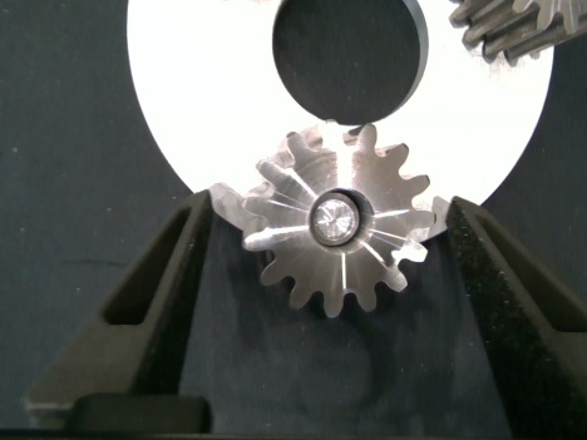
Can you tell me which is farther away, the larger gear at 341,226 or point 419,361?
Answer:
point 419,361
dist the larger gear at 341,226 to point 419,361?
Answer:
roughly 3.1 inches
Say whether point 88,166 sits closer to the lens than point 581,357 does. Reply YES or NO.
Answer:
NO
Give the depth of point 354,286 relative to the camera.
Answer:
roughly 4.2 inches
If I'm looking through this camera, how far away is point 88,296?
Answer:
roughly 5.5 inches
